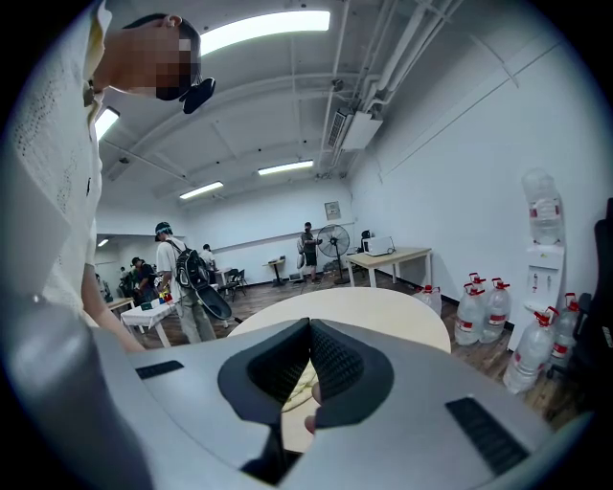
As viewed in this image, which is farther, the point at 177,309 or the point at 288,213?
the point at 288,213

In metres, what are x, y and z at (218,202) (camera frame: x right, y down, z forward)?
(-3.541, -1.912, 5.159)

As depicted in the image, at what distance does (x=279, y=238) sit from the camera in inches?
216.00

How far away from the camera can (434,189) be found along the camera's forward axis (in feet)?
5.455

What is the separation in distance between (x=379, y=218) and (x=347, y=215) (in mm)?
2071

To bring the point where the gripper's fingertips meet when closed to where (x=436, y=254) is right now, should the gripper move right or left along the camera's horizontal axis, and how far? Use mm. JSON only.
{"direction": "right", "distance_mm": 2109}

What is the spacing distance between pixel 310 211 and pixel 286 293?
10.451 ft

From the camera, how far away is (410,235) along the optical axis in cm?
249.3

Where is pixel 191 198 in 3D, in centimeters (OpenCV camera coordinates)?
(-452.8, -200.7, 459.6)

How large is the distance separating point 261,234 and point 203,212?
2.704 meters

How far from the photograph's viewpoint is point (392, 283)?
3.056m

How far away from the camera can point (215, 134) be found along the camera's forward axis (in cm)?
245.9

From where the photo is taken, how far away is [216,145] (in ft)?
9.234

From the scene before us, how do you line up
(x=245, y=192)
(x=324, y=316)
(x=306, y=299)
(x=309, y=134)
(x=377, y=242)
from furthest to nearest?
(x=245, y=192) → (x=309, y=134) → (x=377, y=242) → (x=306, y=299) → (x=324, y=316)

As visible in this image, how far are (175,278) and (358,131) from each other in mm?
3960

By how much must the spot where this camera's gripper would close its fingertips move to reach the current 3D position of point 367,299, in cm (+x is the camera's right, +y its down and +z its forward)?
(41.0, 27.5, 77.3)

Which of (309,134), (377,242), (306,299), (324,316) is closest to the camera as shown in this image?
(324,316)

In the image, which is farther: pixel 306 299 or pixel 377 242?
pixel 377 242

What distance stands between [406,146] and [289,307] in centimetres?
312.5

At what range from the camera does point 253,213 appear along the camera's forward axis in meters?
5.304

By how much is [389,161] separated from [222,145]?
4.017 metres

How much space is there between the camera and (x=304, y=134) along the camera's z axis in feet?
10.388

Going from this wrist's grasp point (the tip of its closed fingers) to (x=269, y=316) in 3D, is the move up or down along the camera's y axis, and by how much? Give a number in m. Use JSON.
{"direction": "down", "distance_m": 0.387}

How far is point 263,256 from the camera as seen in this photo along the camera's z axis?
18.011 feet

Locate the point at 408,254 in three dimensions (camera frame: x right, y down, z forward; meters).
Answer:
(1.519, 0.069, 1.873)

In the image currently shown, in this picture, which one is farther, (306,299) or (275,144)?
(275,144)

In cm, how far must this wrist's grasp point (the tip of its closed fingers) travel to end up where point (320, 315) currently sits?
78.1
